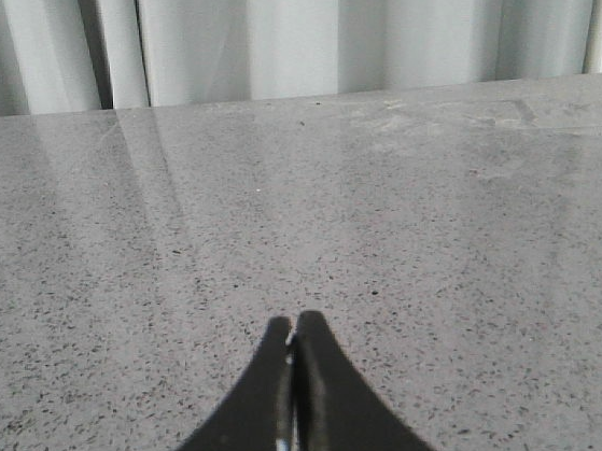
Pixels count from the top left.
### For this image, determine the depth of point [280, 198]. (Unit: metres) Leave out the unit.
0.385

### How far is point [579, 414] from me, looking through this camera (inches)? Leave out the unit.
7.9

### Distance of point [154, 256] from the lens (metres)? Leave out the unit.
0.321

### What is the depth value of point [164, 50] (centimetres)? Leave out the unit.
61.2

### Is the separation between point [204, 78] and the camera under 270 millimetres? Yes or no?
no

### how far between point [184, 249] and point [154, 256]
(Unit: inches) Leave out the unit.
0.7

